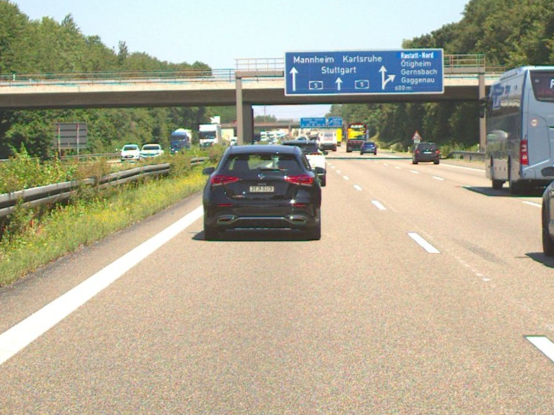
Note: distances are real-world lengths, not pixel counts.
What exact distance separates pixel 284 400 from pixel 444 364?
7.60 ft

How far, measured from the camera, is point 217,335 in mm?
16173

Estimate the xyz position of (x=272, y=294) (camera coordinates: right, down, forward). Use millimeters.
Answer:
(-48, 850, 20209)

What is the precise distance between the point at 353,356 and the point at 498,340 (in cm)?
166

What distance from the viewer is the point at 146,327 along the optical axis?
54.9 feet

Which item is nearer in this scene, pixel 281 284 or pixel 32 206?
pixel 281 284

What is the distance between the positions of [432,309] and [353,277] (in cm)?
440

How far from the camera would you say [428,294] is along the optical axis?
20.3 m

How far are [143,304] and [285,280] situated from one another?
3.35 m

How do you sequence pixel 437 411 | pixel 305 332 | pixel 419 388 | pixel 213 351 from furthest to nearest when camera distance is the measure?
pixel 305 332, pixel 213 351, pixel 419 388, pixel 437 411

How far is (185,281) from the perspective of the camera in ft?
72.3

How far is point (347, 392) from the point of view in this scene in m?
12.5

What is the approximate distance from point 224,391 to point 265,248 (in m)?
16.1

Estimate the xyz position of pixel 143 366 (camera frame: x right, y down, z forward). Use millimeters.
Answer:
(-898, 1059, 13838)

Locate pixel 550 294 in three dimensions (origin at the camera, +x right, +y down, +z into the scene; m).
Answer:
(2.73, 0.86, 20.47)

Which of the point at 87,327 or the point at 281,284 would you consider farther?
the point at 281,284

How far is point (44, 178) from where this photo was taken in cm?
3133

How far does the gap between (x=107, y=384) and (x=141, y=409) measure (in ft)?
4.31

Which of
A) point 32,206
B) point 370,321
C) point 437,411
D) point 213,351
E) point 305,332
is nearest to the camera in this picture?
point 437,411

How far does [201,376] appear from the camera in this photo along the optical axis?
13322mm

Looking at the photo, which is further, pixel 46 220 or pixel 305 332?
pixel 46 220

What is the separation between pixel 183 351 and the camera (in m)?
14.9

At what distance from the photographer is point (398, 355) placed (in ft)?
47.8
